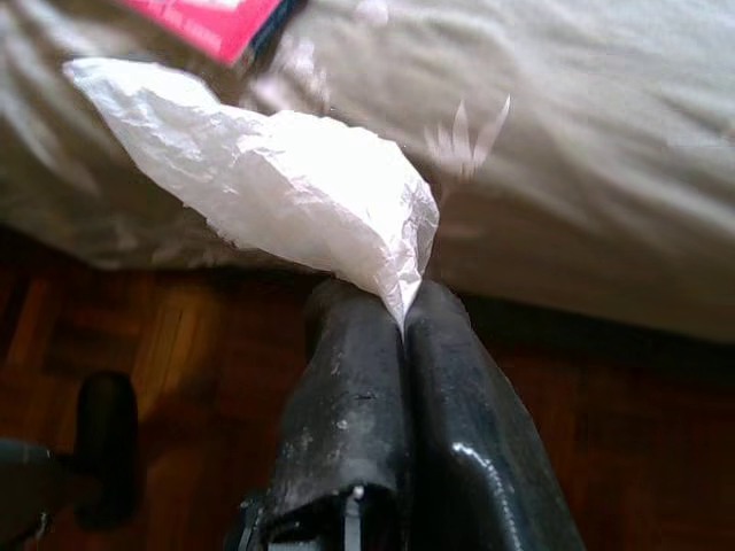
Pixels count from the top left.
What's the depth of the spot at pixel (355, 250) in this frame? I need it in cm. 7.9
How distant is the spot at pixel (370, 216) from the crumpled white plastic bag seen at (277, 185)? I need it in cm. 1.8
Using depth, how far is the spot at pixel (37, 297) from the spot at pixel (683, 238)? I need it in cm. 80.5
